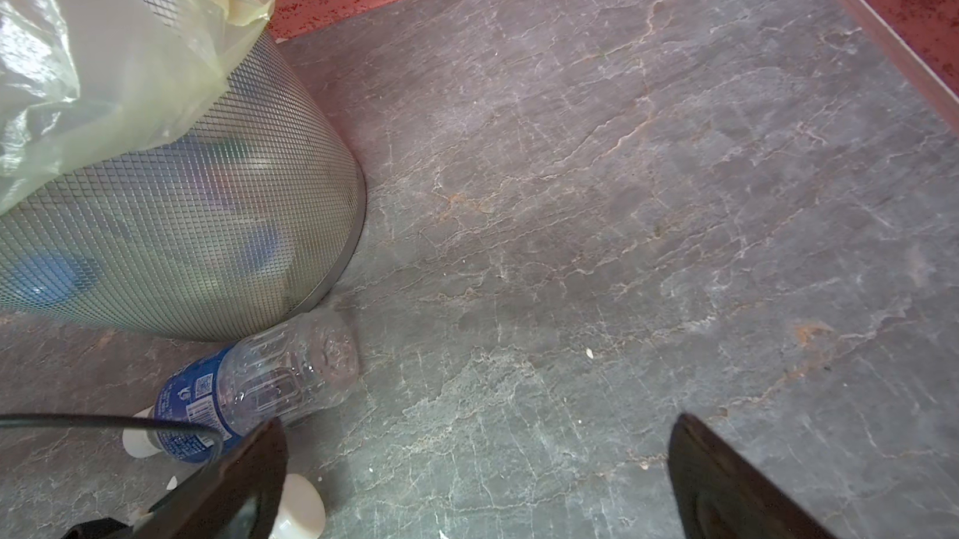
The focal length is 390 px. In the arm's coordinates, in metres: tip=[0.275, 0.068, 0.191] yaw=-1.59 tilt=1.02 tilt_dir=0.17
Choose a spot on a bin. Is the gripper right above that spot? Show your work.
Bin: at (193, 240)
Spot straight below the gripper: (551, 449)
Offset right in the picture ≈ -0.188 m
Offset up in the picture ≈ 0.103 m
Picture right, in the arm's axes = (cos(yaw), sin(yaw)) = (cos(-1.59), sin(-1.59)) = (-0.019, -1.000)
Picture up, in the arm's axes = (-sin(yaw), cos(yaw)) = (1.000, -0.019)
Move = offset right × picture right + offset up × picture up = -0.188 × (-0.019, -1.000) + 0.103 × (1.000, -0.019) = (0.107, 0.186) m
Target = tip + move = (0.275, 0.068) + (0.107, 0.186) = (0.382, 0.254) m
Length of the move = √(0.107² + 0.186²) = 0.215 m
Lined up (within 0.02 m)? 0.215 ≥ 0.02, so no
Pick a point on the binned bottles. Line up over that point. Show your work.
Binned bottles: at (49, 276)
Spot straight below the gripper: (551, 449)
Offset right in the picture ≈ -0.227 m
Offset up in the picture ≈ 0.072 m
Picture right, in the arm's axes = (cos(yaw), sin(yaw)) = (cos(-1.59), sin(-1.59)) = (-0.019, -1.000)
Picture up, in the arm's axes = (-sin(yaw), cos(yaw)) = (1.000, -0.019)
Move = offset right × picture right + offset up × picture up = -0.227 × (-0.019, -1.000) + 0.072 × (1.000, -0.019) = (0.076, 0.226) m
Target = tip + move = (0.275, 0.068) + (0.076, 0.226) = (0.351, 0.294) m
Length of the move = √(0.076² + 0.226²) = 0.238 m
Lined up already (within 0.02 m)? 0.238 ≥ 0.02, so no
